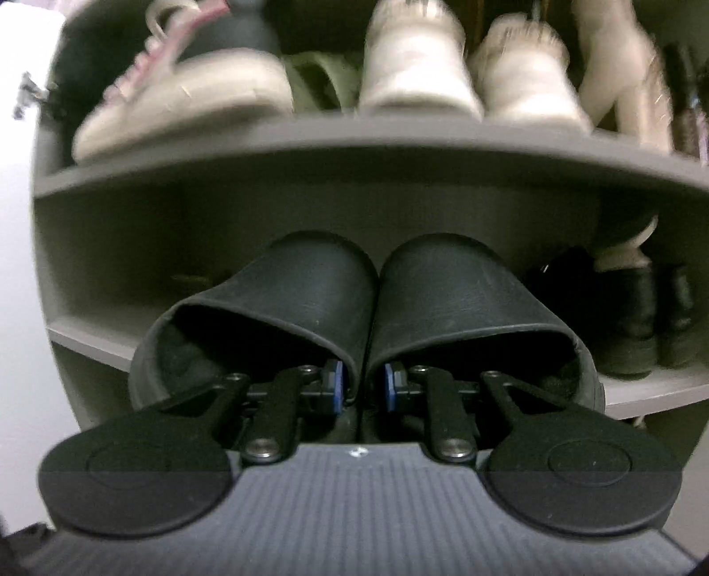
Which is at a greater distance from the camera, the spot at (251, 219) or the spot at (211, 544)?
=> the spot at (251, 219)
what is distance of the spot at (510, 522) to the camera
(Unit: mm)
=> 37 mm
From the camera's point of view, how much farther is the spot at (110, 273) than the spot at (86, 200) in mm?
=> 47 mm
What's the range from the camera to the spot at (136, 462) in mm?
=> 45 mm
Let me know the depth of the spot at (454, 542). (Unit: mm)
=> 36 mm
